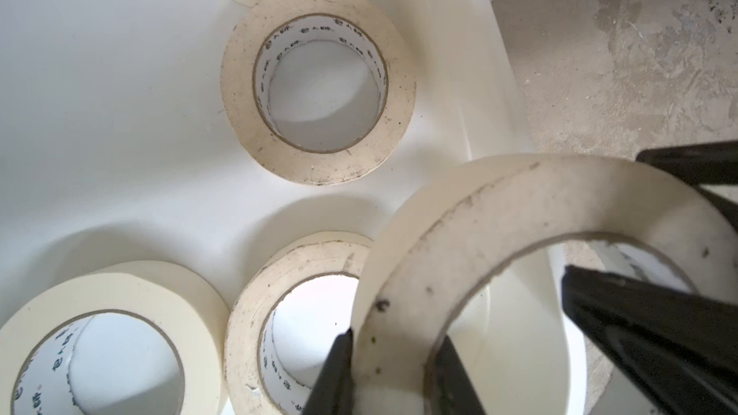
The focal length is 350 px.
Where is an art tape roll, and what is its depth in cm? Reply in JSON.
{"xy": [306, 13], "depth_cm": 21.5}
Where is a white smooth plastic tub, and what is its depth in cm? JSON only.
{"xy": [72, 160], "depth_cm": 22.1}
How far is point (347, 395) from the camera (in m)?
0.076
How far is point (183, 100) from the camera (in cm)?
23.4
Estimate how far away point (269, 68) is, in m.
0.232
